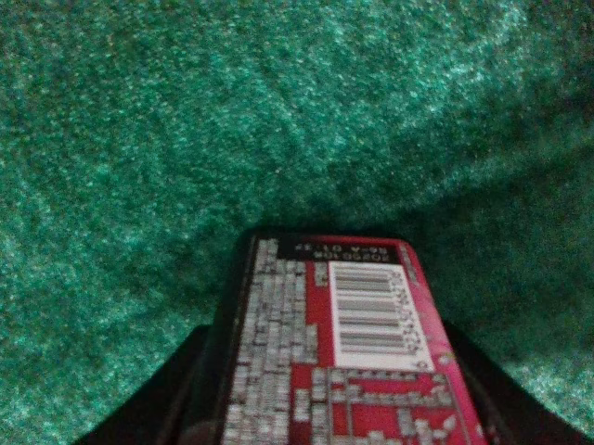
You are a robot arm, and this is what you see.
(1) Answer this for the image: the spot at x=540, y=115 closer to the camera than the box at x=343, y=352? Return a boolean.
Solution: False
(2) Answer this for the image: the spot at x=321, y=290 closer to the camera than the spot at x=494, y=359? Return a boolean.
Solution: True
(3) Answer this for the image: the spot at x=482, y=359 closer to the camera than the spot at x=412, y=228? Return a boolean.
Solution: True
(4) Answer this for the image: the spot at x=438, y=290 closer to the camera than the spot at x=592, y=23? Return a boolean.
Solution: False
(5) From the box at x=343, y=352, how far is the spot at x=540, y=115? [cm] Answer in a sentence.
Solution: The Euclidean distance from the box at x=343, y=352 to the spot at x=540, y=115 measures 6.9 centimetres.
